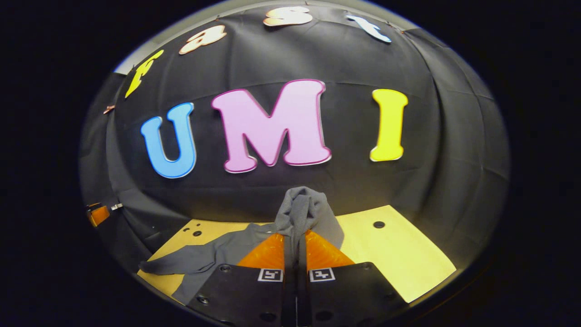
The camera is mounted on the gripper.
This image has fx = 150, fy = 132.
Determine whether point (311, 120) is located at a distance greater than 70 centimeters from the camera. No
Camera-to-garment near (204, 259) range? Somewhere near 36.7 centimeters.
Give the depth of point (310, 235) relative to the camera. I'd estimate 12.2 centimeters.
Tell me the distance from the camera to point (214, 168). 48.3 centimeters, roughly.
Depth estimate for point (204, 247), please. It's 43.7 centimeters away.
